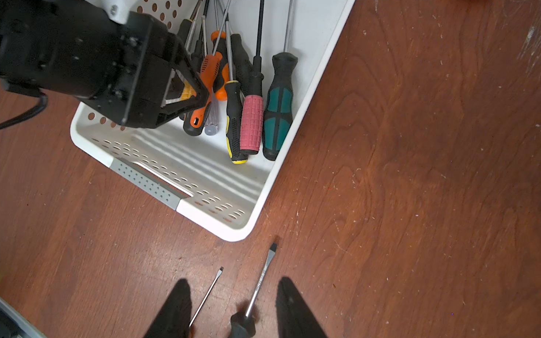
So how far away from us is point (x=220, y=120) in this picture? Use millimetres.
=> approximately 290 mm
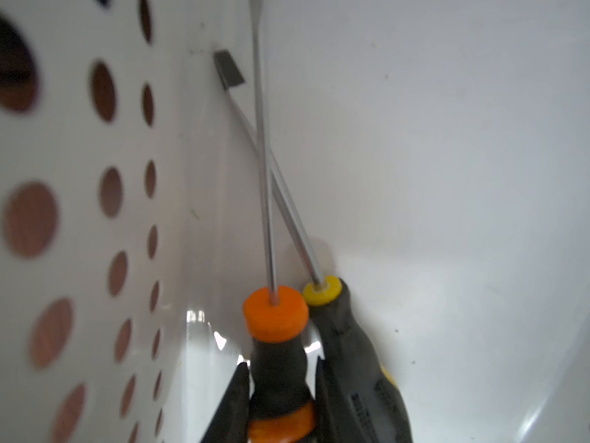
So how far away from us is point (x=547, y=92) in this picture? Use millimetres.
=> approximately 87 mm
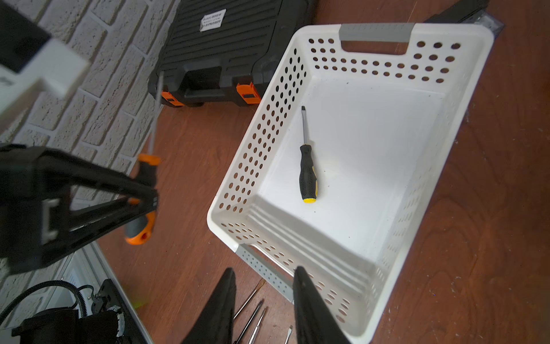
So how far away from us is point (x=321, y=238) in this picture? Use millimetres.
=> approximately 264 mm
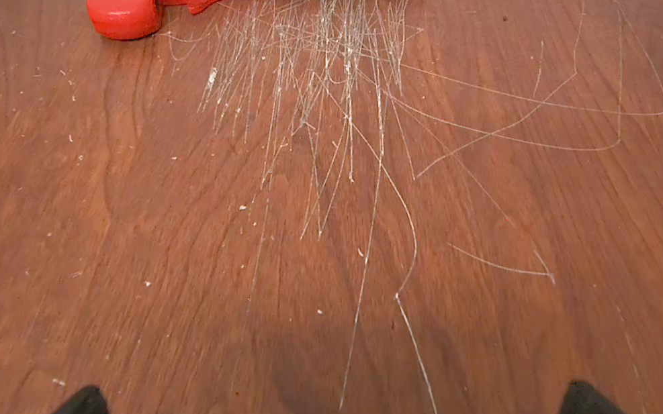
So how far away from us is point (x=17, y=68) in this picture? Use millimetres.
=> approximately 232 mm
